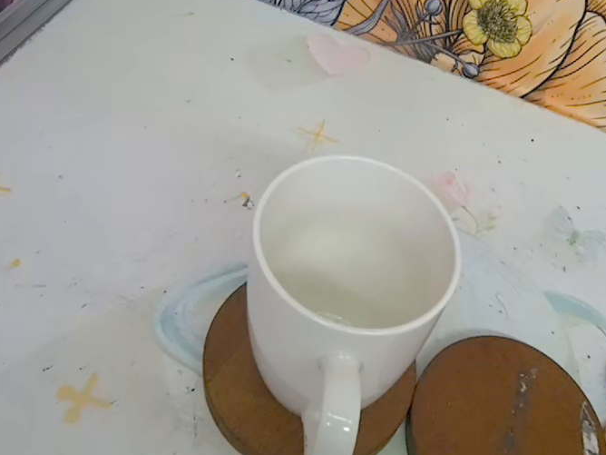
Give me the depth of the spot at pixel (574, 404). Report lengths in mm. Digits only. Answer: 316
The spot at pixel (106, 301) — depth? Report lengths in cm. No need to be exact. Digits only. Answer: 34
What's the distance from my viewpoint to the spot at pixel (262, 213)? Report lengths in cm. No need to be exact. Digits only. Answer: 23
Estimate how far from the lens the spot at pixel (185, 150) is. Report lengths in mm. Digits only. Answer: 409
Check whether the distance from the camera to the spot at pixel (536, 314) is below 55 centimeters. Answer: Yep
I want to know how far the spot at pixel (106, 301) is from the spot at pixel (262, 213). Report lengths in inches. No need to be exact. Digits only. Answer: 5
